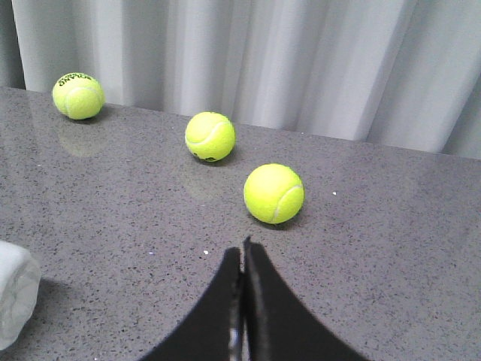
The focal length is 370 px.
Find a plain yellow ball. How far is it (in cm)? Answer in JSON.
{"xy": [273, 187], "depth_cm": 38.8}
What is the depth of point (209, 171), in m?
0.49
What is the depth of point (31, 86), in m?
0.62
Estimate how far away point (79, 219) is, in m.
0.38
